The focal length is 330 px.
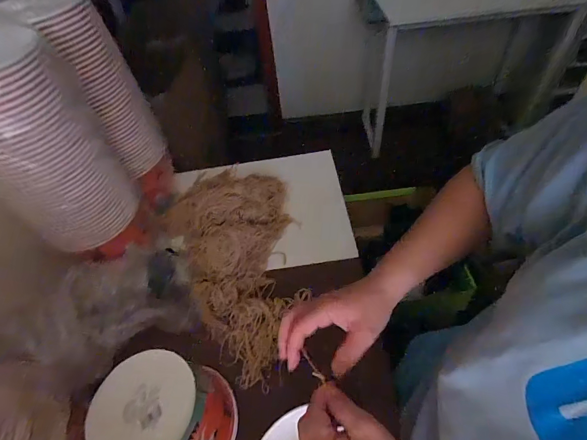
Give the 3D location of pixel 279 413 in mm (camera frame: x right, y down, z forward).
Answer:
(-22, 295, 503)

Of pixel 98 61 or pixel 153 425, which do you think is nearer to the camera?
pixel 153 425

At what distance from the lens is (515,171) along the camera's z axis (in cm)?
32.1

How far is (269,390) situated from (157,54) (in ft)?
2.242

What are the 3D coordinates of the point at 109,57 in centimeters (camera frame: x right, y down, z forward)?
(-32.7, -28.7, 58.6)

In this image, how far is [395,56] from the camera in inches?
29.57

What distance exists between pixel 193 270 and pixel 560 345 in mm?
574

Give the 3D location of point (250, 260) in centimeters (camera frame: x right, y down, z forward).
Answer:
(-8.5, 7.9, 65.2)

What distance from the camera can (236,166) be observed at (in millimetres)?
868

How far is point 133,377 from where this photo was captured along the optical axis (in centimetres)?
42.2

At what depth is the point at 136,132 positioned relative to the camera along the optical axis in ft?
2.153

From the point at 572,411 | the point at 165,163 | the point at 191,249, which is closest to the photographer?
the point at 572,411

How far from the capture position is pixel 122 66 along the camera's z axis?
0.639 m

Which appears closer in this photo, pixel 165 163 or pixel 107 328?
pixel 107 328

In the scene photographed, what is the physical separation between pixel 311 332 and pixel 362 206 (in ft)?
2.136

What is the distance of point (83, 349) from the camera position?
1.599 feet

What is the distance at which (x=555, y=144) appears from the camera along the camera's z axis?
0.266 metres

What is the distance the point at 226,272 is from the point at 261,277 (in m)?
0.068

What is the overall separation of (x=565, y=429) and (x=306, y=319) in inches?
8.70

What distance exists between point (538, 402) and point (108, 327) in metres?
0.548

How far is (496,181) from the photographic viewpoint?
34.5cm

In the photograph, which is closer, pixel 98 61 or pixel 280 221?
pixel 98 61

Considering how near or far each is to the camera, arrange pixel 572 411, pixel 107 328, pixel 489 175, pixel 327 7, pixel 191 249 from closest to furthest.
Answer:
1. pixel 572 411
2. pixel 489 175
3. pixel 107 328
4. pixel 327 7
5. pixel 191 249
